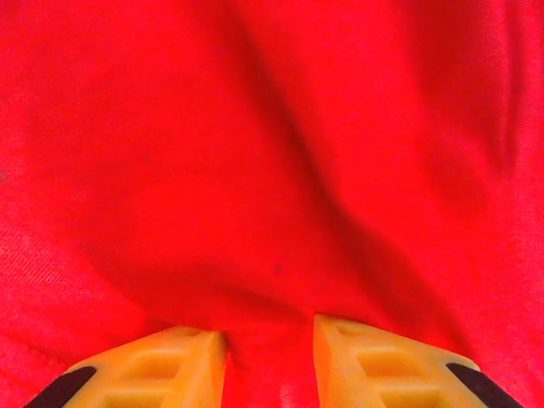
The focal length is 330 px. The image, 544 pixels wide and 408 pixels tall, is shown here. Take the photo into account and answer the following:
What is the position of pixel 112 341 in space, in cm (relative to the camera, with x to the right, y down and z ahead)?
(-3.9, 3.4, 8.3)

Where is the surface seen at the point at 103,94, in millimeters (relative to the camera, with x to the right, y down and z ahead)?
(-33, -22, 66)

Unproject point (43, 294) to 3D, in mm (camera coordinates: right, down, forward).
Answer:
(-51, 20, 75)

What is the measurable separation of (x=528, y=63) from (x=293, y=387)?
9.7 cm

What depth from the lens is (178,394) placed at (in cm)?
5.6

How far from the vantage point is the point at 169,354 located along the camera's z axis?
2.80 inches

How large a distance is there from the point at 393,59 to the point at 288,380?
0.282ft

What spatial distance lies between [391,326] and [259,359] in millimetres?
36

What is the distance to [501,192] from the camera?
0.261 feet

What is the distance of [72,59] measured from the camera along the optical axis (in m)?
0.063

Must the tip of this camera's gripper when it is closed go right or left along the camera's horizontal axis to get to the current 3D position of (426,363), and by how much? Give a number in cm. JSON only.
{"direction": "right", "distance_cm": 3.0}

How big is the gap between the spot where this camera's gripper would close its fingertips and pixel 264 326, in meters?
0.011

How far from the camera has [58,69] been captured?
0.209ft

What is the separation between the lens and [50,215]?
7.2cm

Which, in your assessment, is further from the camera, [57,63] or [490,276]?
[490,276]

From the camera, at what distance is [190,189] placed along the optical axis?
74 mm

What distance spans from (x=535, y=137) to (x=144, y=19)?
0.290ft

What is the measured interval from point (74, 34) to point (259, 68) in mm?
35

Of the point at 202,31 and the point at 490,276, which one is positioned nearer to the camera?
the point at 202,31

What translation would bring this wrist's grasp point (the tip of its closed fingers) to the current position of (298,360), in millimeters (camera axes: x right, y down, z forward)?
(8, 8, -1)

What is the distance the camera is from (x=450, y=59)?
0.072 m

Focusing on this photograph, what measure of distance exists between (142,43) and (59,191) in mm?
36

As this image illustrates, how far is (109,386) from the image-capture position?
5.9cm
